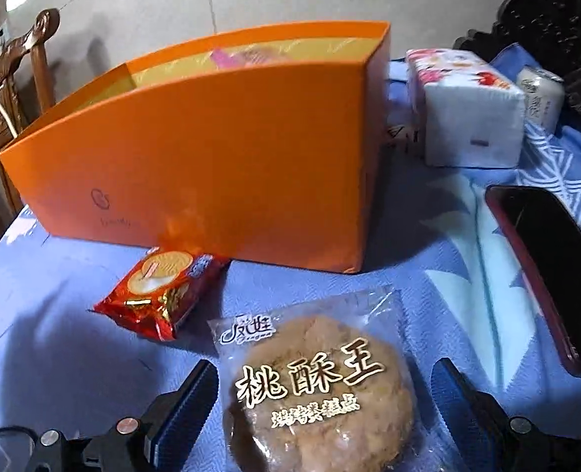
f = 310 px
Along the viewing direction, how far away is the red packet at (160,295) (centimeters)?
13.8 centimeters

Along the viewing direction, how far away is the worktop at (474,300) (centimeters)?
14.1 centimeters

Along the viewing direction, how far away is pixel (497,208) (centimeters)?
19.0 centimeters

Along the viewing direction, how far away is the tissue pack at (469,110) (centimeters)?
19.4 centimeters

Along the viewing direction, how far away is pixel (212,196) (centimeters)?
15.3 centimeters

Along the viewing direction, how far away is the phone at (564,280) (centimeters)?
13.5 centimeters

